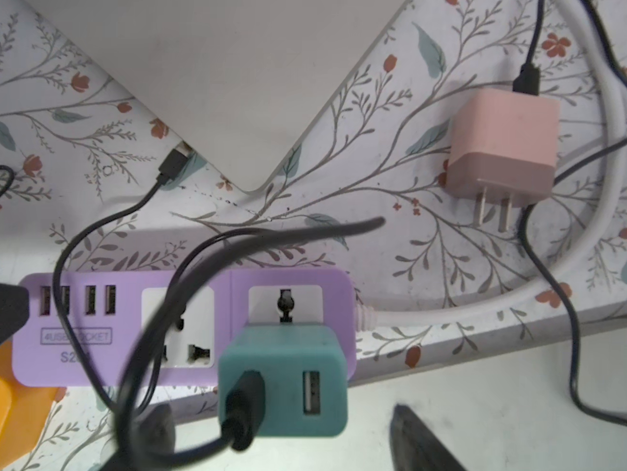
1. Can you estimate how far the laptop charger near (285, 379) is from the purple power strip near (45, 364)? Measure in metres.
approx. 0.123 metres
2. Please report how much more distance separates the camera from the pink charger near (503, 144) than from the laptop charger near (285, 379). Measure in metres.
approx. 0.066 metres
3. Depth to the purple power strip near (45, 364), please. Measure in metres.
approx. 0.136 metres
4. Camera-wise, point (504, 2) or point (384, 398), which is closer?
point (384, 398)
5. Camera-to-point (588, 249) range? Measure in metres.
approx. 0.180 metres
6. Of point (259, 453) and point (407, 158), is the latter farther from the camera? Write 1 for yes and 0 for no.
1
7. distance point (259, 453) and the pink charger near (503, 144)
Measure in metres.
approx. 0.181 metres
